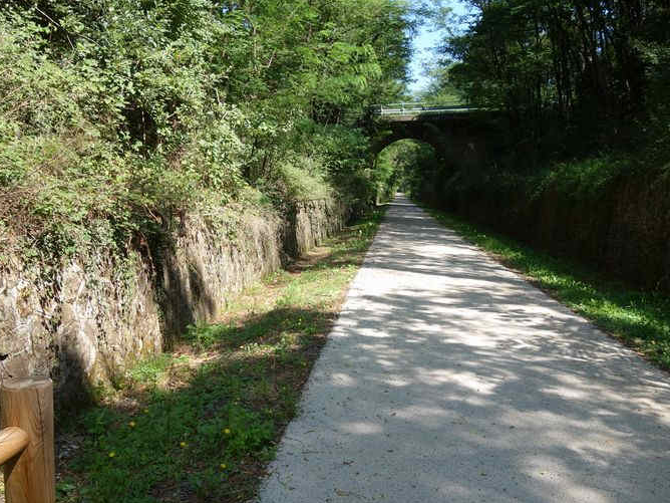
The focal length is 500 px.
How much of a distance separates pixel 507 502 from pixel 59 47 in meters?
6.57

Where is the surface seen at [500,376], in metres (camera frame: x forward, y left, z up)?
(4.57, -1.53, -1.16)

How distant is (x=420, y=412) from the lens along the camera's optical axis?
387 centimetres

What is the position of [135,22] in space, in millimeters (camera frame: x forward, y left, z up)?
(5790, 2303, 2648)

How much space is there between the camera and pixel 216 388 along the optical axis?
4.35 m

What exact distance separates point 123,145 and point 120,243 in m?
1.71

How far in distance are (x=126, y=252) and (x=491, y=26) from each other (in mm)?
20158

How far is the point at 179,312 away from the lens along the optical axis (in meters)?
6.17

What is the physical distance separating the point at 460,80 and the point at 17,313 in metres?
23.9

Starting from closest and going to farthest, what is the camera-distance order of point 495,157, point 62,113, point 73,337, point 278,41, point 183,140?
1. point 73,337
2. point 62,113
3. point 183,140
4. point 278,41
5. point 495,157

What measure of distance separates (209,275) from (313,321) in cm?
181

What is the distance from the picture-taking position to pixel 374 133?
87.9ft

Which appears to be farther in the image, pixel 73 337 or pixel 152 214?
pixel 152 214

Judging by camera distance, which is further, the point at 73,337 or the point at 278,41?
the point at 278,41

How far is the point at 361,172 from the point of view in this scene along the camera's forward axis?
23135mm

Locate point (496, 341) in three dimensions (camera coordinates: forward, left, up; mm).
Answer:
(5593, -1828, -1018)

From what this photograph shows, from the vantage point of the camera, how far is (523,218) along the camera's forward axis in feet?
57.6

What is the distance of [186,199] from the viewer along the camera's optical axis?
19.1 feet

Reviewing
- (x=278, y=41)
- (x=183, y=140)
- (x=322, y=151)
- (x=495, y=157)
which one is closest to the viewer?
(x=183, y=140)

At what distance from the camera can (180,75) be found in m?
6.11

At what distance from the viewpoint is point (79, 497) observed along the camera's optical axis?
2.91 metres

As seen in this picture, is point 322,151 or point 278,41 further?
point 322,151

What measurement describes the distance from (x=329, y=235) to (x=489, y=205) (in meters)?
8.79
